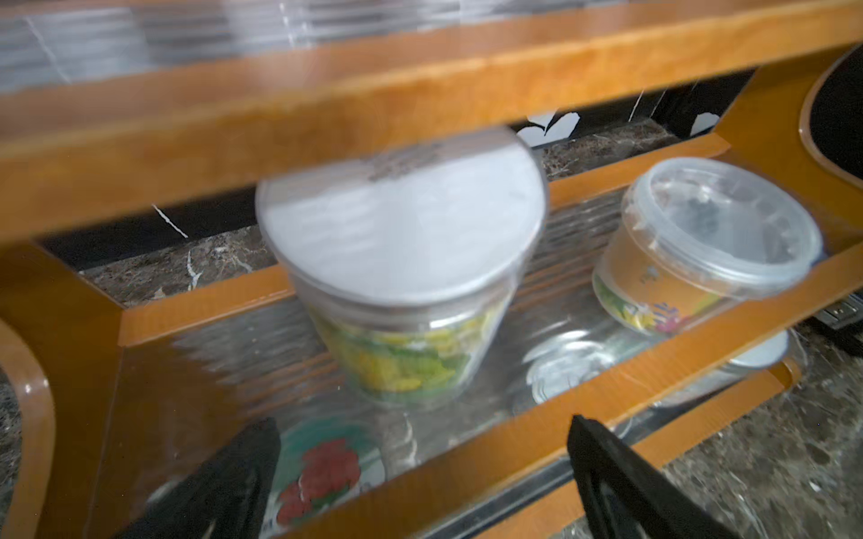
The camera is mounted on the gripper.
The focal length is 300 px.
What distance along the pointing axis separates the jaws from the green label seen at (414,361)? Estimated 0.8 centimetres.
